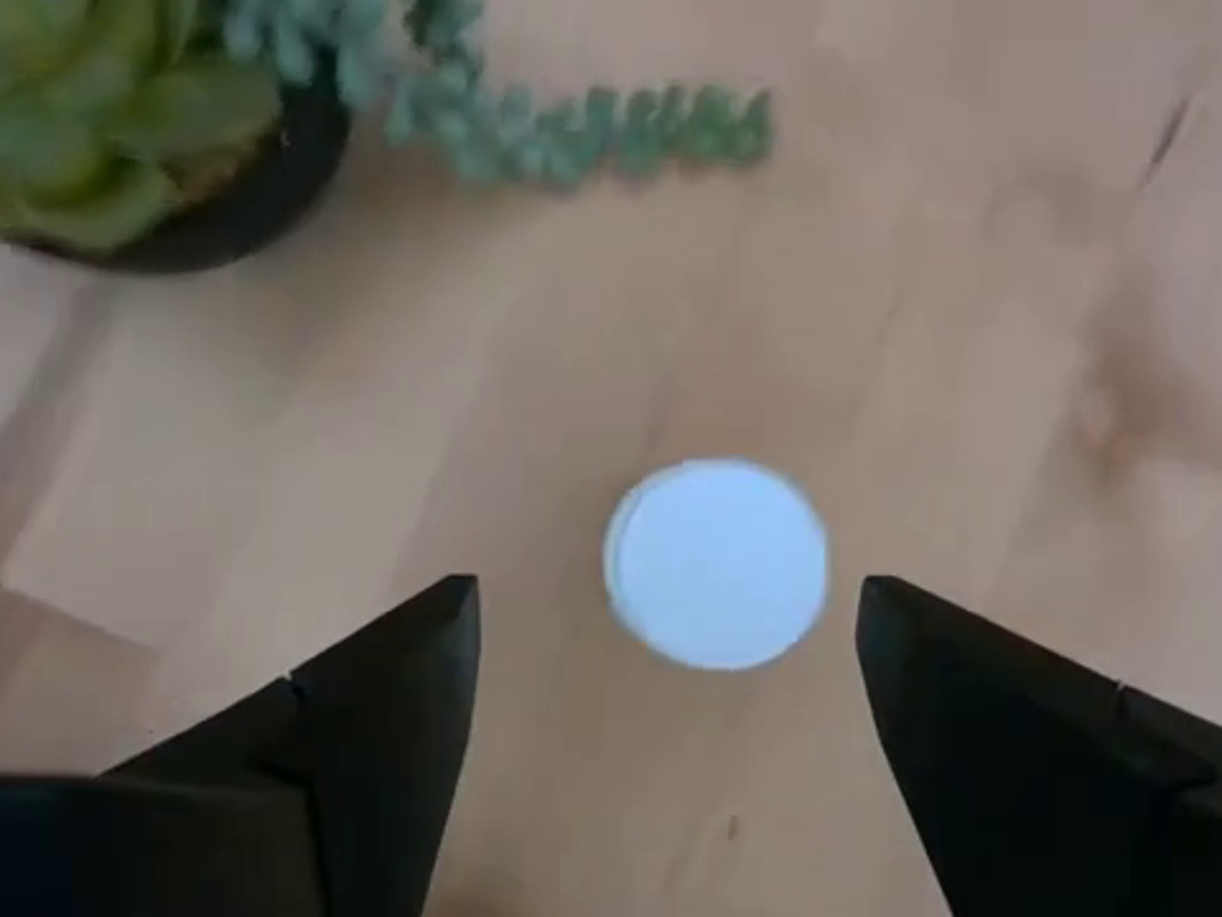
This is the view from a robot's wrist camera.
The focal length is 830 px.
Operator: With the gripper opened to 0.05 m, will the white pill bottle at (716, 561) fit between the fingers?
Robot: Yes
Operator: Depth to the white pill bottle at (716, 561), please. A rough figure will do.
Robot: 0.14 m
